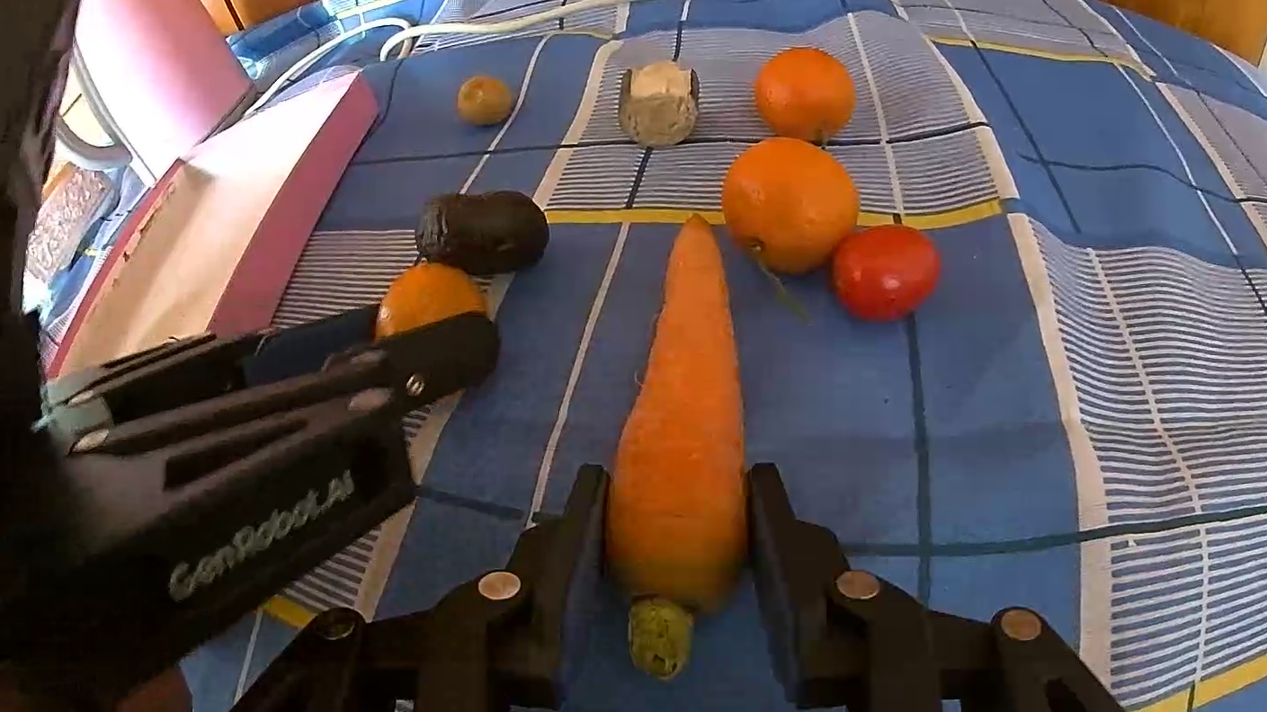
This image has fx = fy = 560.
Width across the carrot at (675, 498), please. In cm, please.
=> Measured across, the carrot at (675, 498) comes to 2.6 cm.
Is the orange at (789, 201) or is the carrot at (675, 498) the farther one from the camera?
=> In this photo, of the orange at (789, 201) and the carrot at (675, 498), the more distant one is the orange.
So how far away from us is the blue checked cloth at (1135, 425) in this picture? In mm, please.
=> From the viewpoint of this photo, the blue checked cloth at (1135, 425) is 111 mm away.
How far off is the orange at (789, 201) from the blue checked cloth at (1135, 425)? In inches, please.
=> From the blue checked cloth at (1135, 425) to the orange at (789, 201) it is 4.6 in.
